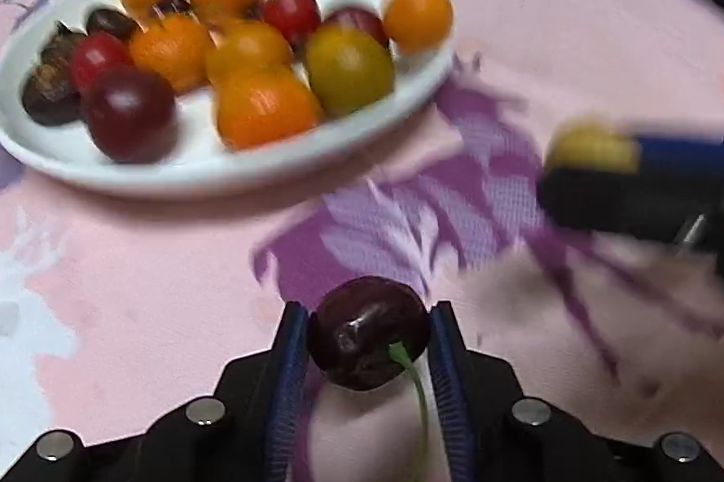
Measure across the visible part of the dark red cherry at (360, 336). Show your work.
Actual span ≈ 3.1 cm
Edge pixels: (319, 368), (415, 294)
Span in pixels = √((415 - 319)² + (368 - 294)²) = 121 px
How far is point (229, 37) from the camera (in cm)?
21.6
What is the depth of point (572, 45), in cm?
30.0
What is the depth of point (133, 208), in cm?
19.2
